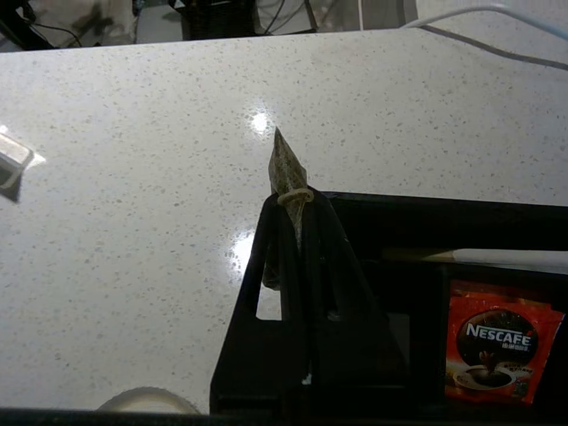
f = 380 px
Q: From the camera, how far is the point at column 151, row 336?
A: 29.6 cm.
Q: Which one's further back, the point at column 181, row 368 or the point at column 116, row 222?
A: The point at column 116, row 222.
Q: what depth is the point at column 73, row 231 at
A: 33.1 cm.
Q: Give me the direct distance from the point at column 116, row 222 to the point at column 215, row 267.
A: 10.1 cm.
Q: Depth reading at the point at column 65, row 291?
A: 31.2 cm.
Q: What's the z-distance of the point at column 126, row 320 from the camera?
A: 30.1 cm.
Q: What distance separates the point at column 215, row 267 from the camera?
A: 31.3 cm.
